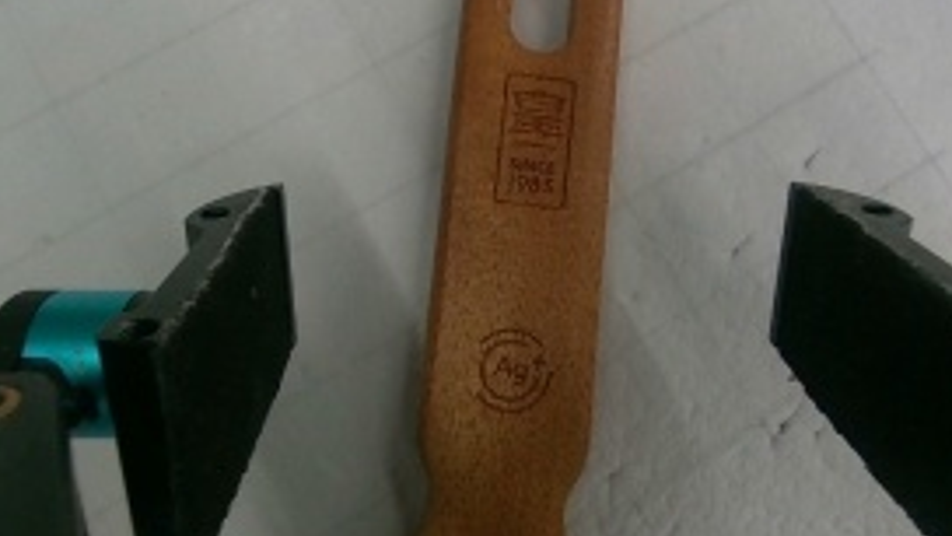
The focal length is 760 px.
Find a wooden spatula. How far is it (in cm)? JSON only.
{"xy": [512, 303], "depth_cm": 10.9}
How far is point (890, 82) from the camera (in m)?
0.125
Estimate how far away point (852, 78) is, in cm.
12.5
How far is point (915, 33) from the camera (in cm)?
12.7
